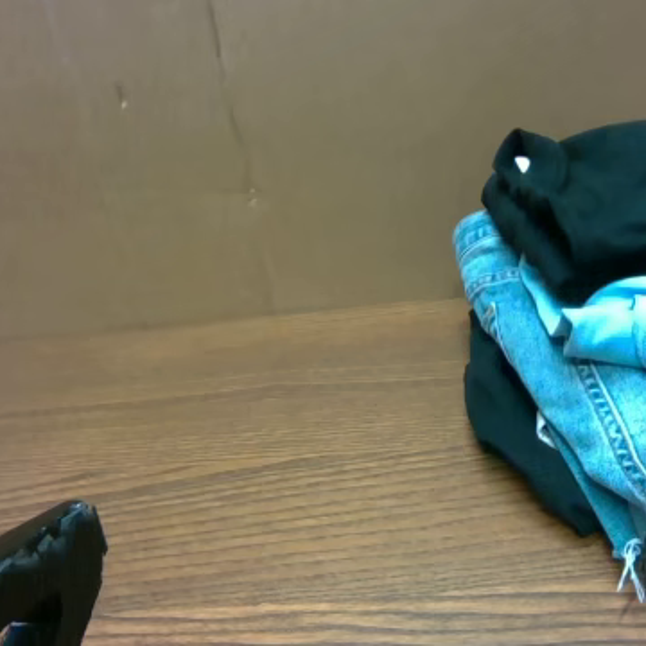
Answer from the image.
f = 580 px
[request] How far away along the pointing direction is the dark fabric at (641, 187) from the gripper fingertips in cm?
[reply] 30.6 centimetres ahead.
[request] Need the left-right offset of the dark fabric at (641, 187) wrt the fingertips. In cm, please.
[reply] It comes to 17.2 centimetres to the right.
